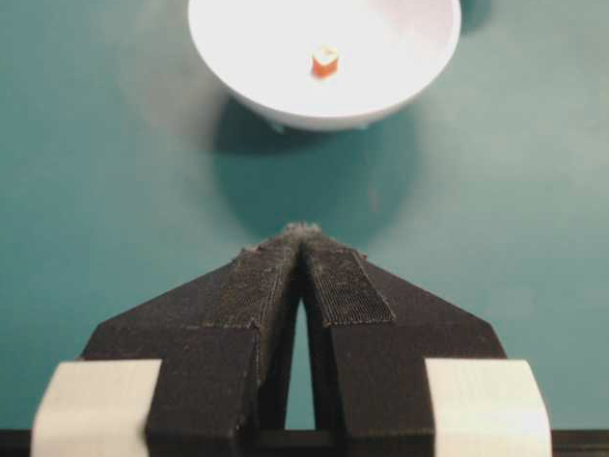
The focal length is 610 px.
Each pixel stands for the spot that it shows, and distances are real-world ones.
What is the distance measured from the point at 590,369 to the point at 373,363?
7.95 inches

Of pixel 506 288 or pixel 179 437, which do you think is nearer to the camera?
pixel 179 437

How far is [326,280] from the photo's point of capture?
0.10 m

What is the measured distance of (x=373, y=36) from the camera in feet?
1.05

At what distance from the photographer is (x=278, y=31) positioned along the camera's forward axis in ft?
1.06

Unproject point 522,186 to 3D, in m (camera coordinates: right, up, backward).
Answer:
(0.104, 0.020, -0.294)

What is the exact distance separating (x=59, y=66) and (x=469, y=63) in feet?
0.74

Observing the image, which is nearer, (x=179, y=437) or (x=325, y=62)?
(x=179, y=437)

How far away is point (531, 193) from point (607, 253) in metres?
0.04

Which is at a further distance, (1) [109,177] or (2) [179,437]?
(1) [109,177]

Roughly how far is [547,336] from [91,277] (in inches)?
7.59

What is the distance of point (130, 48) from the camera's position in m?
0.34

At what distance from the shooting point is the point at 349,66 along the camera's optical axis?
1.055 feet

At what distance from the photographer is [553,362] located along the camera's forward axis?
0.25m

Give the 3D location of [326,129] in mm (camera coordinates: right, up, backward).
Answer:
(9, 42, -261)

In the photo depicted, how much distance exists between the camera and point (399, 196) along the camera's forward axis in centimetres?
29.0

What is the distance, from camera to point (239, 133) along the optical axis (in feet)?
1.01

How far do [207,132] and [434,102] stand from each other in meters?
0.12

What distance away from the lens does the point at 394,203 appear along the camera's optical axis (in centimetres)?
28.7

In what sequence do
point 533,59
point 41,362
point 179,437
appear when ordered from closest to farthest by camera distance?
point 179,437, point 41,362, point 533,59

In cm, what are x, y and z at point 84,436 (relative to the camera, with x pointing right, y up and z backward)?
(-2.5, -2.3, -6.9)

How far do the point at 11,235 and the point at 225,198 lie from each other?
9.7 cm

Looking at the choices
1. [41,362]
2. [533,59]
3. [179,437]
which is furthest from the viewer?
[533,59]
